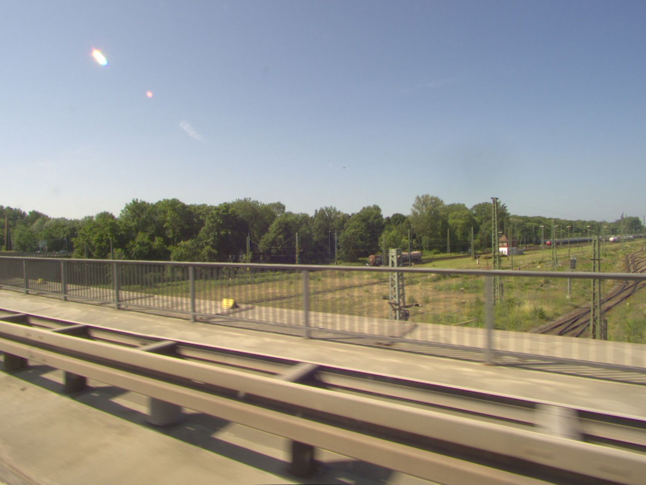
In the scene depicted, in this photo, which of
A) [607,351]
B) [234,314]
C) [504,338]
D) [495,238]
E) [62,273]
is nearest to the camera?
[234,314]

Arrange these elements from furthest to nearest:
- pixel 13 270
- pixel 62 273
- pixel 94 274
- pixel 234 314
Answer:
1. pixel 13 270
2. pixel 62 273
3. pixel 94 274
4. pixel 234 314

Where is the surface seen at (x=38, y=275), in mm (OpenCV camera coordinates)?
(-7518, 830, 10047)

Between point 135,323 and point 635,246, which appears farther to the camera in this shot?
point 635,246

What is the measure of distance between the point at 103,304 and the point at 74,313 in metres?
1.11

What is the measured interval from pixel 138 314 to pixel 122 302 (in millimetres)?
1844

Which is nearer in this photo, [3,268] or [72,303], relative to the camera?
[72,303]

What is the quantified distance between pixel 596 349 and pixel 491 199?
80.3 feet

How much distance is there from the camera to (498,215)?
53.5 metres

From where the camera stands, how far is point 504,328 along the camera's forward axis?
40786 mm

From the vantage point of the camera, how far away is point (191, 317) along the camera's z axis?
23.4 ft

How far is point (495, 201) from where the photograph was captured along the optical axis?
176 ft

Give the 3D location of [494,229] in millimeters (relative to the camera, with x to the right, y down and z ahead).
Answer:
(22634, -1582, 53950)

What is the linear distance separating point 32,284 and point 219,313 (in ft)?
22.3

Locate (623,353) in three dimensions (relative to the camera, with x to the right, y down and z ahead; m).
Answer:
(23.51, 8.35, 32.39)

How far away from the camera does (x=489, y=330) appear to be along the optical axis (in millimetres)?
40269

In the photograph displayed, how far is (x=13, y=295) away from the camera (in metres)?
10.2

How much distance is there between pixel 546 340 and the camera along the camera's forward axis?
3858 centimetres

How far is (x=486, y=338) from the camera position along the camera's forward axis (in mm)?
38376

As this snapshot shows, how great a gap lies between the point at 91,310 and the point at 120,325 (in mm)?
2020

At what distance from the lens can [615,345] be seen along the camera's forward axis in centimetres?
3402

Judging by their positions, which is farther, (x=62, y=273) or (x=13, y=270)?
(x=13, y=270)

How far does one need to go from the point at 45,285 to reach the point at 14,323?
653 cm
